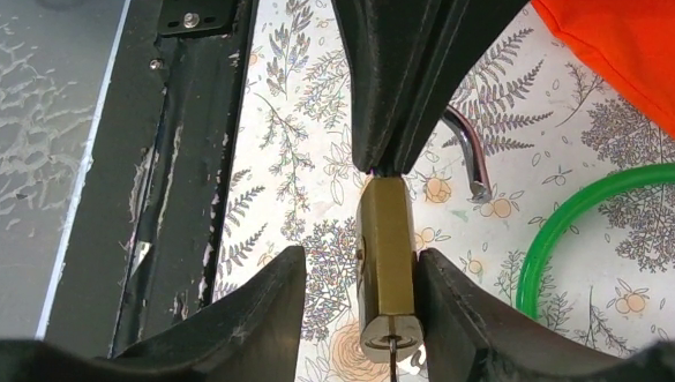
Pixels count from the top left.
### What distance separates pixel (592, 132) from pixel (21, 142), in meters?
Around 0.462 m.

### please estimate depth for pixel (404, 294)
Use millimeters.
Around 119 mm.

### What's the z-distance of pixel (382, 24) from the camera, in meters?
Around 0.103 m.

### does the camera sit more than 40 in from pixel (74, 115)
No.

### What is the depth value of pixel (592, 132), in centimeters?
Around 32.3 cm.

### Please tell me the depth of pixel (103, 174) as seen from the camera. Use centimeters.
Around 41.0 cm.

